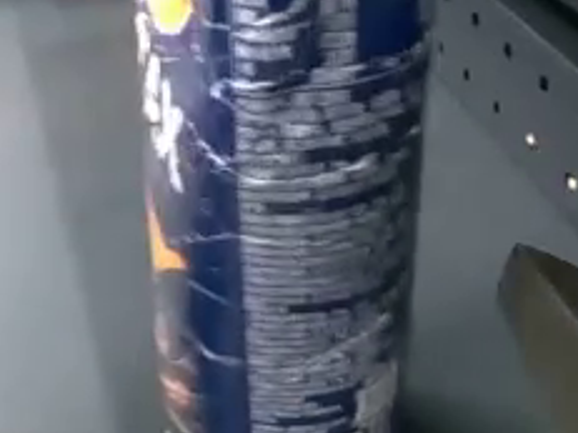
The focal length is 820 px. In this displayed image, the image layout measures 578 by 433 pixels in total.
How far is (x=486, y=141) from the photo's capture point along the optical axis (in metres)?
0.36

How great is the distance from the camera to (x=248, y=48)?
0.394ft

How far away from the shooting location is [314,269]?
15.0 centimetres

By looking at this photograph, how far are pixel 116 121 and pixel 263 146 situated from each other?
262mm

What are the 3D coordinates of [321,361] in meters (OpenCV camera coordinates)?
(0.006, 0.030, 0.171)

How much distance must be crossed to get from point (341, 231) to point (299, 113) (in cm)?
2.6

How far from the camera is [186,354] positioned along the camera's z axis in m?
0.18

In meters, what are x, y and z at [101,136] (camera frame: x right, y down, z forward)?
(-0.086, -0.037, 0.371)

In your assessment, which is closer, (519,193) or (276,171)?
(276,171)

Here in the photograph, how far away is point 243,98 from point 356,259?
41 mm

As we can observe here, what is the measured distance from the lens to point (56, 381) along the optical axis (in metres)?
0.26

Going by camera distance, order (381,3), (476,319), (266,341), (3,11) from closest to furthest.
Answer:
(381,3) < (266,341) < (476,319) < (3,11)

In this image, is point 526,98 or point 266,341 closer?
point 266,341

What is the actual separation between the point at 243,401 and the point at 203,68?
82 millimetres

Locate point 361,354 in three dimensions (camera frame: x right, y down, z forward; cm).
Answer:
(1.4, 2.9, 17.4)

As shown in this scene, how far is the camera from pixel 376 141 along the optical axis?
13.6cm

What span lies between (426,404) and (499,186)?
11.2cm

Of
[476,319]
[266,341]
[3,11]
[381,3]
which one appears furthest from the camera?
[3,11]

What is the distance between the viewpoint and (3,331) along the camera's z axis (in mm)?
279

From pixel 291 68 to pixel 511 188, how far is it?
0.23 m

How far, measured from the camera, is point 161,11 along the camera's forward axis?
13.6 cm

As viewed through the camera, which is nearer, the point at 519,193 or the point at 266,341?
the point at 266,341

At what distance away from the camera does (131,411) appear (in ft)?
0.83
